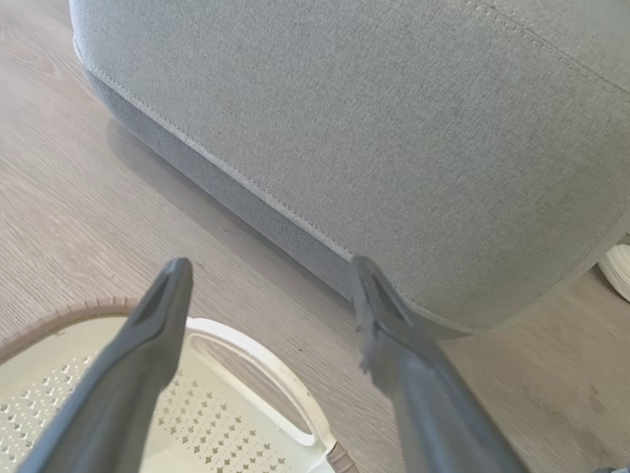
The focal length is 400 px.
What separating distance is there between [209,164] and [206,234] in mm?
104

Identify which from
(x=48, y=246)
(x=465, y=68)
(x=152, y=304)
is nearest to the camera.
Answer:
(x=152, y=304)

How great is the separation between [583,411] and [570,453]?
0.078 metres

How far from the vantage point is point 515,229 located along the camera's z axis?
0.294m

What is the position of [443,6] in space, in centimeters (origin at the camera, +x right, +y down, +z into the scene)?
(8.1, -14.5, 25.4)

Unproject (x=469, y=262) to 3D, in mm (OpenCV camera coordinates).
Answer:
(117, 20, 321)

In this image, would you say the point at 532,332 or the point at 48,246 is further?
the point at 532,332

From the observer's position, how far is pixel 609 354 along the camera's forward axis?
0.639 m

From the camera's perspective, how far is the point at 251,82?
32.7 centimetres

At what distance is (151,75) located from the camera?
377 mm

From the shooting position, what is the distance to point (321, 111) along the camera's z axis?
31.0 centimetres

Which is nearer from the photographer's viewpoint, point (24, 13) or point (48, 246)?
point (48, 246)

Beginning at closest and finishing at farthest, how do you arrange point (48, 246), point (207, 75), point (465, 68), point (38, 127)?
point (465, 68)
point (207, 75)
point (48, 246)
point (38, 127)

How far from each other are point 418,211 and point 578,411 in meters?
0.416

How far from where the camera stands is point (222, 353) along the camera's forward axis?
0.789 ft

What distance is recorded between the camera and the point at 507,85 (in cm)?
25.5

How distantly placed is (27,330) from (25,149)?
0.365m

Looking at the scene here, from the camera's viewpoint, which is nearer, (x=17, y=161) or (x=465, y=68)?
(x=465, y=68)

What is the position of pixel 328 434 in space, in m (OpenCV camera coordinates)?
(0.007, 0.109, 0.226)

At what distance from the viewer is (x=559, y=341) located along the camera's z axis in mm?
616

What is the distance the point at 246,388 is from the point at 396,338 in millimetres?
188

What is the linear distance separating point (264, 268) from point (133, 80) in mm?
253

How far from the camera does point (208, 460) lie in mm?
313
